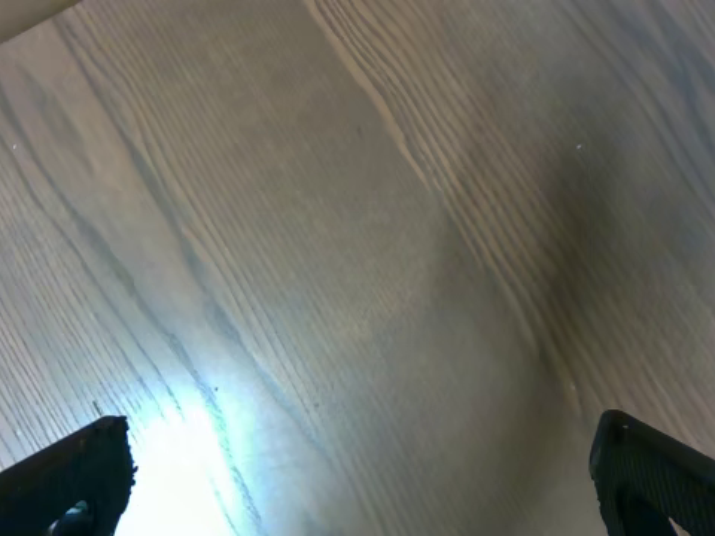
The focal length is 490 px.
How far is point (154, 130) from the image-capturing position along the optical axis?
391 mm

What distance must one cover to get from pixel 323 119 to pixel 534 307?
9.11 inches

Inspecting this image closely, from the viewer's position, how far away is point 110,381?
364 mm

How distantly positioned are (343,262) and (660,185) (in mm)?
281

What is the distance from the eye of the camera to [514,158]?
1.345 ft

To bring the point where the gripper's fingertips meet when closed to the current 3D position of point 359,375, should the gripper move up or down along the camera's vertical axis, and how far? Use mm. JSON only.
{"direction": "down", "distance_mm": 50}

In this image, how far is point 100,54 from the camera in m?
0.397

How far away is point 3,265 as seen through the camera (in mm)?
370

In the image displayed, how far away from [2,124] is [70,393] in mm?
224

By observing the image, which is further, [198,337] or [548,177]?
[548,177]

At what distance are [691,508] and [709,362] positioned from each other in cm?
41.0

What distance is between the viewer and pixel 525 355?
0.389 metres

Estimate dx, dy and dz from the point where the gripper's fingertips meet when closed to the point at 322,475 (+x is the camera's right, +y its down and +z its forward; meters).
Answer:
(-0.024, 0.124, 0.270)

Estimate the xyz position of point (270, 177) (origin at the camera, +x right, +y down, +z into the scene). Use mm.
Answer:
(-71, -73, 392)

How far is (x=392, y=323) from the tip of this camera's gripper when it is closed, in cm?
29.1

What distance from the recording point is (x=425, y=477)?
1.215 ft

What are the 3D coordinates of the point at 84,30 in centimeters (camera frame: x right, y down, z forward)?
(-22.9, -19.9, 39.8)

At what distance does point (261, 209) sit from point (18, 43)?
0.809 ft

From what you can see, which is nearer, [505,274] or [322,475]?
[322,475]

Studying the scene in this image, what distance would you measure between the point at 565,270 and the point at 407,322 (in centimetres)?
13.9

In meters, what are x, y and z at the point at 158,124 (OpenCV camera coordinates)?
(-0.163, -0.117, 0.392)

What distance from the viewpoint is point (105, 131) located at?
0.388m

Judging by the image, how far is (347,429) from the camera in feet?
1.216

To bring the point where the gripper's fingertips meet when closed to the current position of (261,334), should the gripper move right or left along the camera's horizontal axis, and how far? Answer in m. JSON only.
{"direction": "left", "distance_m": 0.073}
